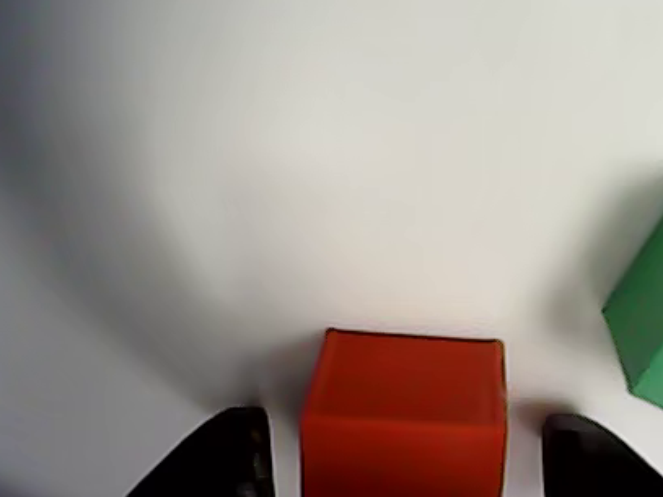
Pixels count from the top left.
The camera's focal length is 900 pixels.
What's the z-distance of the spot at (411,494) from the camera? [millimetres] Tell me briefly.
Depth: 89 millimeters.
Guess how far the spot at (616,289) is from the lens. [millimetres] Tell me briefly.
That's 98 millimeters.
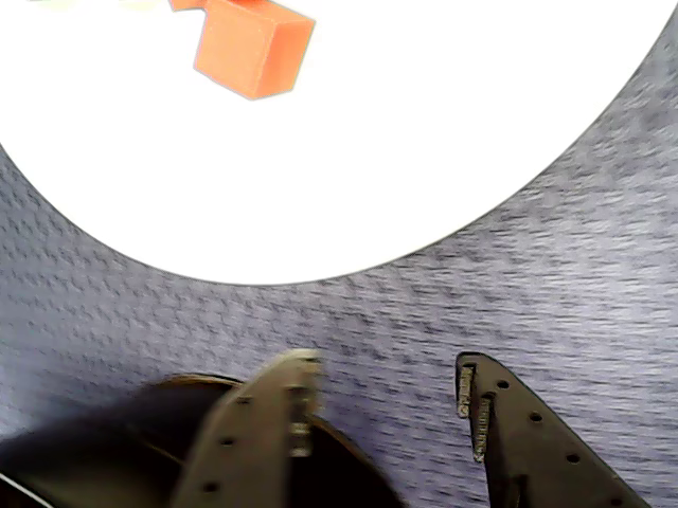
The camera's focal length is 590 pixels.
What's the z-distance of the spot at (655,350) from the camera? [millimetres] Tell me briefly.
Depth: 151 millimeters.
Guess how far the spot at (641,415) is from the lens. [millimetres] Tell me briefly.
That's 159 millimeters.
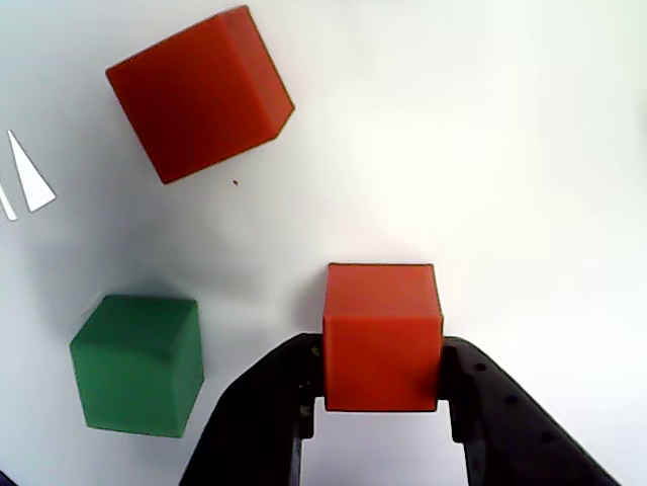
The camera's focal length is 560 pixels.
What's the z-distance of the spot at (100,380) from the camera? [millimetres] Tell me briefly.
Depth: 102 millimeters.
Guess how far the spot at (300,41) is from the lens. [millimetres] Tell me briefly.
That's 99 millimeters.
